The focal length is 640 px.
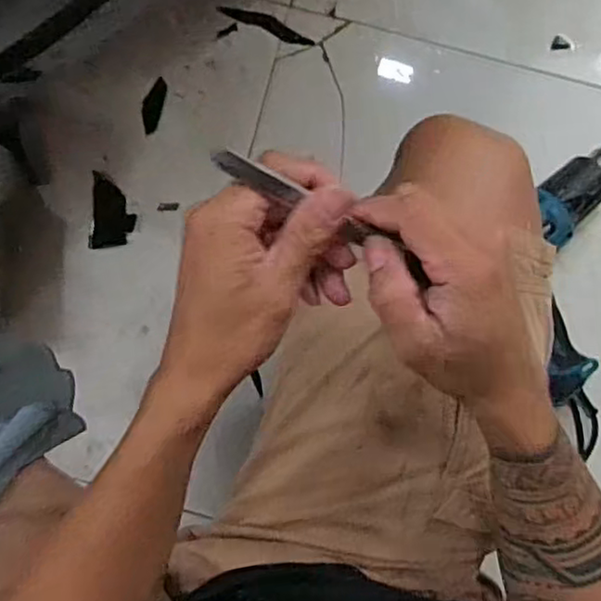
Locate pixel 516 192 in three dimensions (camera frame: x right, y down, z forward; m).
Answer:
(0.153, -0.076, 0.456)

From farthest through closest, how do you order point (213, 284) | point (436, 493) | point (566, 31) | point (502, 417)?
point (566, 31)
point (436, 493)
point (502, 417)
point (213, 284)

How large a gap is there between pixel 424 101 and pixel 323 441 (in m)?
0.459

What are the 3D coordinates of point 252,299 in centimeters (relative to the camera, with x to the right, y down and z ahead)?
(-2.1, -0.1, 28.1)

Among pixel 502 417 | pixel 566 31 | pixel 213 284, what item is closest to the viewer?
pixel 213 284

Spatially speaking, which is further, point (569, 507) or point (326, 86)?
point (326, 86)

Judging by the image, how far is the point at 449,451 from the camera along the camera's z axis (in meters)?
0.419

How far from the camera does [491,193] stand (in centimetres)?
44.6

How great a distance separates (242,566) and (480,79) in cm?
59.1

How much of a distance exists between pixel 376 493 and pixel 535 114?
1.679ft

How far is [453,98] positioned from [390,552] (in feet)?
1.724

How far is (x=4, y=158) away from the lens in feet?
2.454

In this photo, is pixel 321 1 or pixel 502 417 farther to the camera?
pixel 321 1

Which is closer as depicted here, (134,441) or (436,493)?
(134,441)

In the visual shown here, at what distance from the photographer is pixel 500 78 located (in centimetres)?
74.5

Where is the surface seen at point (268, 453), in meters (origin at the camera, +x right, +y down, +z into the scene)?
(-0.024, 0.116, 0.488)

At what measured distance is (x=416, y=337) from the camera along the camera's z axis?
291 mm

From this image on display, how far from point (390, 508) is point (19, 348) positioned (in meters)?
0.370

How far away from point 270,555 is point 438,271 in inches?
9.90

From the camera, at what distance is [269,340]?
0.289 meters

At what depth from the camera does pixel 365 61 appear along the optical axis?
2.454ft

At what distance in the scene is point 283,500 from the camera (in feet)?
1.545

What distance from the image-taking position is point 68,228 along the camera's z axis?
2.487 feet
